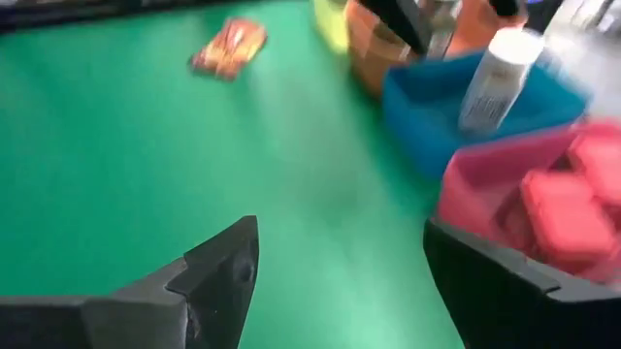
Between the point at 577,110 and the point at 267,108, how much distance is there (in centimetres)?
35.7

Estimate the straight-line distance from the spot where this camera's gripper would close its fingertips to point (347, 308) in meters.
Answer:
0.180

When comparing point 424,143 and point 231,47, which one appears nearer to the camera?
point 424,143

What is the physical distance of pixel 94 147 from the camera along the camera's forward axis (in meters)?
0.377

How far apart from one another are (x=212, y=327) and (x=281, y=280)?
21.7 cm

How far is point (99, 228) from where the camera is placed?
31.0 cm

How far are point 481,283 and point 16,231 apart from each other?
0.411 meters

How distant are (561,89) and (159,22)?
24.89 inches

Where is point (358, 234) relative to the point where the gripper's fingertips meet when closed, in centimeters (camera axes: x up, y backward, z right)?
(-3.7, -19.6, 3.2)

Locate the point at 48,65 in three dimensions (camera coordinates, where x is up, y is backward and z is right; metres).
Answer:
(0.176, -0.489, -0.421)

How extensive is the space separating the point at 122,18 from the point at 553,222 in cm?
72.2

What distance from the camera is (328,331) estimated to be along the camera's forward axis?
0.252 meters

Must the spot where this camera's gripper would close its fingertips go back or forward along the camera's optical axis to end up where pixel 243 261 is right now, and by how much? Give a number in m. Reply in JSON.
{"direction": "back", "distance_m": 0.024}

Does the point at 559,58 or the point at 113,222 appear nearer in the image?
the point at 113,222

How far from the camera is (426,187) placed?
0.338 m

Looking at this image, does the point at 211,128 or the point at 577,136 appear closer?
the point at 577,136

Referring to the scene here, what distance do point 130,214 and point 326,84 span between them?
0.298m

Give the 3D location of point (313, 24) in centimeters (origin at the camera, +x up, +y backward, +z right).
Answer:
(27.4, -56.1, -0.1)

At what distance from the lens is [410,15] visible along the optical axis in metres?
0.226

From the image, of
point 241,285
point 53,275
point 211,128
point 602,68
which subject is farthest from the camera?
point 602,68

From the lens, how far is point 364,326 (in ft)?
0.833

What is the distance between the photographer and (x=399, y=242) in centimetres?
29.9

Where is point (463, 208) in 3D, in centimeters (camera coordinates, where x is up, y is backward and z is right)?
(-2.8, -26.9, 12.8)

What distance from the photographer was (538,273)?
6.6cm

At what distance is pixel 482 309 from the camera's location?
7.4 cm

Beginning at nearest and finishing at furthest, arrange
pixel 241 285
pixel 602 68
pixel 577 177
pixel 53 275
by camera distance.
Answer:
pixel 241 285
pixel 577 177
pixel 53 275
pixel 602 68

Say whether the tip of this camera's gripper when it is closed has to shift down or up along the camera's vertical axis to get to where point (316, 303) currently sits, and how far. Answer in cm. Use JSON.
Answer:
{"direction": "down", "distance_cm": 8.9}
